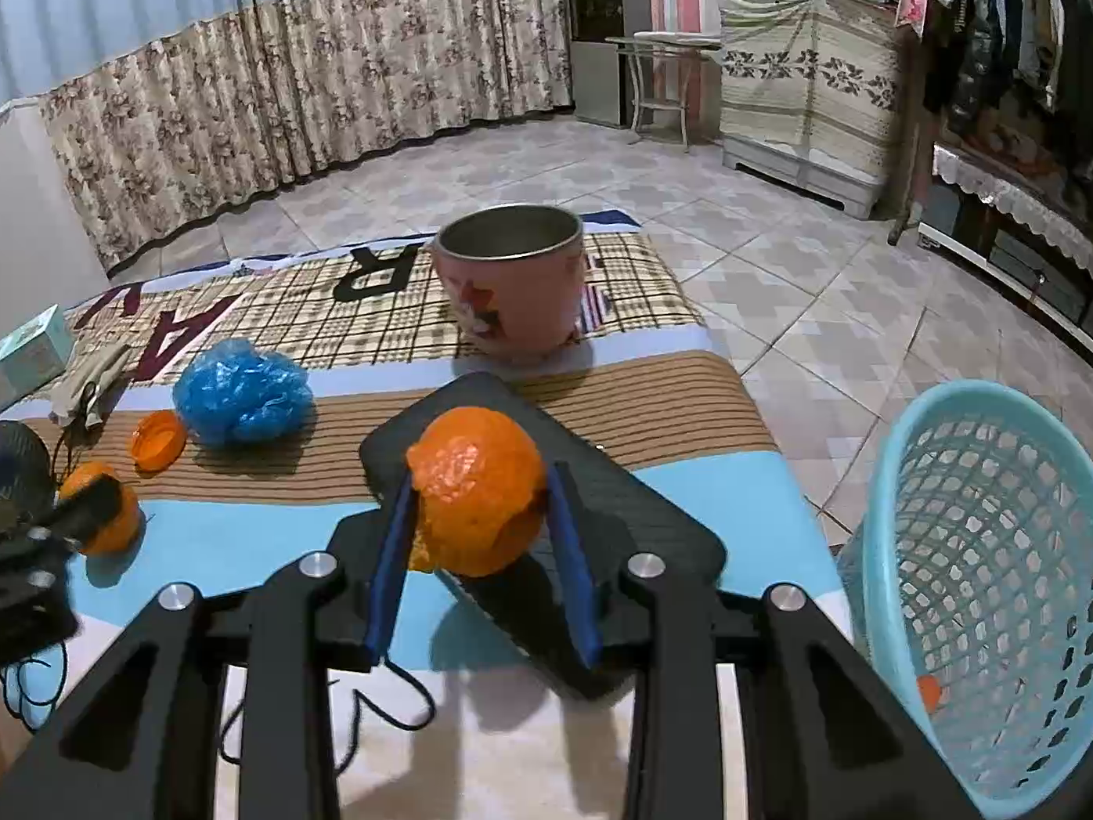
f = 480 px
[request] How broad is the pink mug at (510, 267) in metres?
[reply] about 0.071 metres
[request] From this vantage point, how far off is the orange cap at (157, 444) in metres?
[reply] about 0.237 metres
